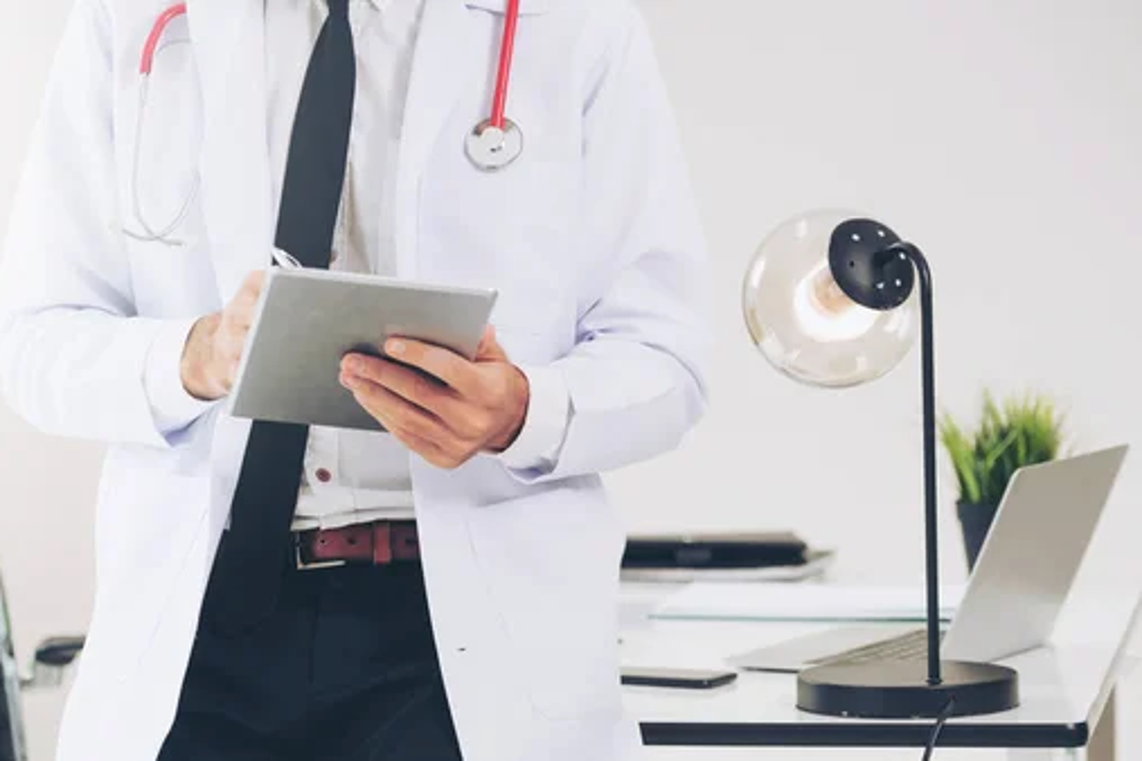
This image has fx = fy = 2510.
So how far away from us is the smartphone in this picture?
Answer:
2.13 m from the camera.
So how far away from us is the laptop keyboard in this picture?
Answer:
2.30 m from the camera.
So how far away from us is the laptop in this picture?
Answer:
2.18 m from the camera.
So how far away from us is the desk lamp in this picture?
Answer:
2.05 m from the camera.
